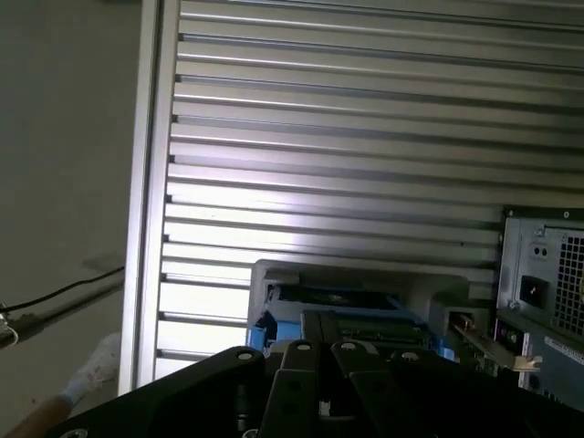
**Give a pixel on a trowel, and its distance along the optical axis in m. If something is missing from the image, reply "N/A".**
N/A

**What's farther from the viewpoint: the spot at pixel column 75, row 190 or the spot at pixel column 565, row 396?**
The spot at pixel column 75, row 190.

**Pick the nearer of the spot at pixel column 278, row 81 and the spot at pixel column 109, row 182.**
The spot at pixel column 278, row 81.

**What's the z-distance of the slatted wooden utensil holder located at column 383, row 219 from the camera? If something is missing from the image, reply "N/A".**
N/A

